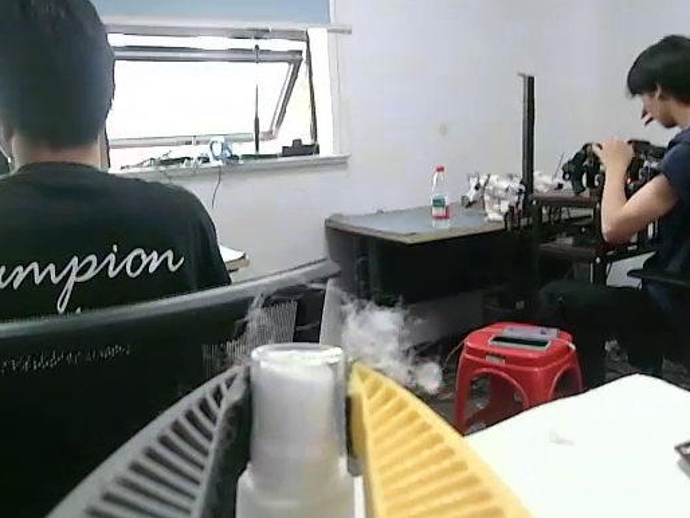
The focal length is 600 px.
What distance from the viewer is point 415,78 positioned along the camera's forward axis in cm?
238.2

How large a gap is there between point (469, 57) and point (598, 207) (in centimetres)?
100.8

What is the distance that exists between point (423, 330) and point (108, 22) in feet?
5.112

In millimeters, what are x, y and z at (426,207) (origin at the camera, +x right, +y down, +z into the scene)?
(325, -207, 2434)

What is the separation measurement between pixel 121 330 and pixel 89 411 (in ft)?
0.367

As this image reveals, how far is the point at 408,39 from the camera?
2.343m

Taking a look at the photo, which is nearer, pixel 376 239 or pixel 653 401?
pixel 653 401

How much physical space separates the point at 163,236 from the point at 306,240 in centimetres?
148.7

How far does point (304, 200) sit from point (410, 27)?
2.609 ft

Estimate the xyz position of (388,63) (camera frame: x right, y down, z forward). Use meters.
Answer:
(0.166, -0.747, 2.316)

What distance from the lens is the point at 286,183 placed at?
2181 mm

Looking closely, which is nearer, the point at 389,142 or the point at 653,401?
the point at 653,401

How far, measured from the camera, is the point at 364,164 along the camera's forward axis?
2.329m

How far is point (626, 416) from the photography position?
1.992 feet

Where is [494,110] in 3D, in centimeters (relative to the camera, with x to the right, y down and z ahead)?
(63.4, -62.9, 259.2)

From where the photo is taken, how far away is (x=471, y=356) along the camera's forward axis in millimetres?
1700

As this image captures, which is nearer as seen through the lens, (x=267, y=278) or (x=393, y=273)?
(x=267, y=278)

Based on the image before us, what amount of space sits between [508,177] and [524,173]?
80mm

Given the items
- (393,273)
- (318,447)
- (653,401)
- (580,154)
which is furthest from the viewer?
(393,273)

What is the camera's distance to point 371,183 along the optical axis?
235.4 cm

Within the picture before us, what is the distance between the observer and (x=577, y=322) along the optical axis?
5.880ft

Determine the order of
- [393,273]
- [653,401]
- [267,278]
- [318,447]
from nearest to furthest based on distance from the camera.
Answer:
1. [318,447]
2. [267,278]
3. [653,401]
4. [393,273]

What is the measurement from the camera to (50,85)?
718 mm
